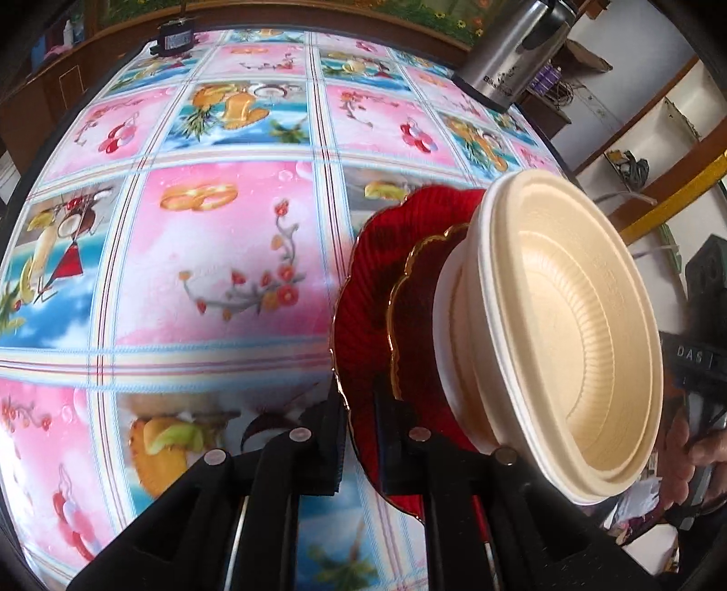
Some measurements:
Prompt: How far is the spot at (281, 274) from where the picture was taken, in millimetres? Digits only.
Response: 151

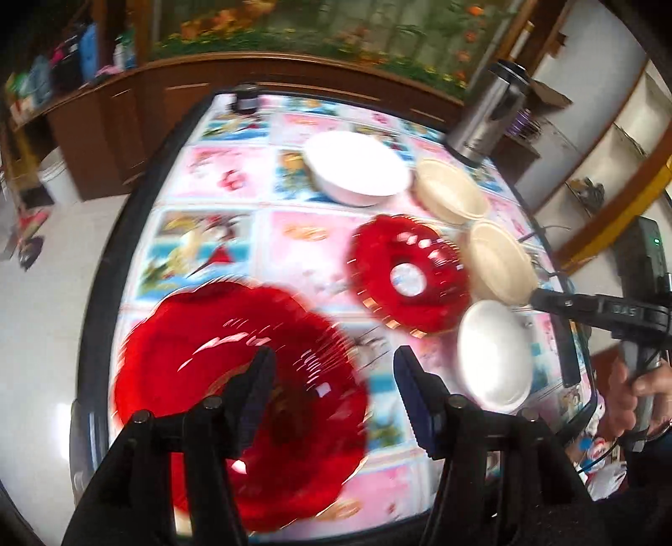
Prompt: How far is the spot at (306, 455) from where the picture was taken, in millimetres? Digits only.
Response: 180

